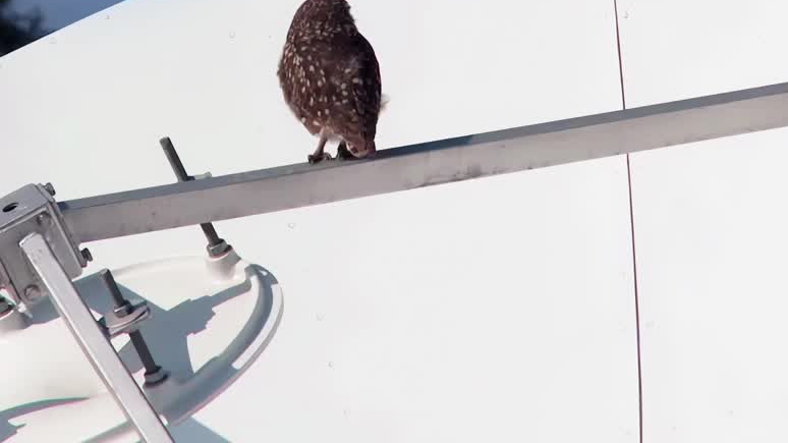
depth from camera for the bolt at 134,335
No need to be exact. Roughly 197 centimeters.
